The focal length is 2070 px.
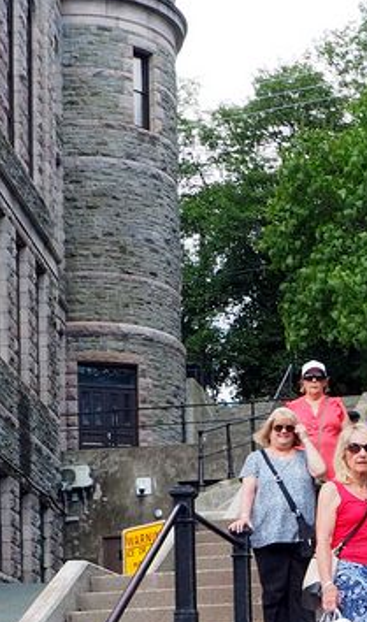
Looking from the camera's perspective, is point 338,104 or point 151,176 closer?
point 151,176

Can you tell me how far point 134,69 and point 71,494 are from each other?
10.4 meters

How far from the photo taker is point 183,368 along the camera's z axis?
43.5 metres

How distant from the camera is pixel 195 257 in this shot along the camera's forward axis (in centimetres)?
5796

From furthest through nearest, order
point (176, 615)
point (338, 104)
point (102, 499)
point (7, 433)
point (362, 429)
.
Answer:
point (338, 104), point (102, 499), point (7, 433), point (176, 615), point (362, 429)

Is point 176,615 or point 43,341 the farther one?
point 43,341

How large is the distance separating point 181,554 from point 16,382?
20.7 meters

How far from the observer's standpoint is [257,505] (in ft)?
37.5

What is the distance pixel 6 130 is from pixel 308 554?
2176 cm

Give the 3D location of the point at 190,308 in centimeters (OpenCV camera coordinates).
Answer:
(19, -7, 5696)

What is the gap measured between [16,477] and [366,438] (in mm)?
22256

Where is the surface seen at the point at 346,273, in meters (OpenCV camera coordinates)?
(1.65, -0.38, 21.01)

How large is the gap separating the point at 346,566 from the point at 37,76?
27.1m

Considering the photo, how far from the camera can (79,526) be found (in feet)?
122

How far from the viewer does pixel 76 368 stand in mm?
40897

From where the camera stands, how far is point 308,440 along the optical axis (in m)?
11.6

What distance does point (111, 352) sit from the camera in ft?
135

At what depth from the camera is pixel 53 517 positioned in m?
35.1

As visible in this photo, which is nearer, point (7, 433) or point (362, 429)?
point (362, 429)

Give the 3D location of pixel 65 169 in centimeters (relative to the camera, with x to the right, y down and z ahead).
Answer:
(-238, -286, 4206)

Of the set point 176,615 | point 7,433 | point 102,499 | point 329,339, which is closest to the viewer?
point 176,615

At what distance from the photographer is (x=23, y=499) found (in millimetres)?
32382

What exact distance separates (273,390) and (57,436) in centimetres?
1968
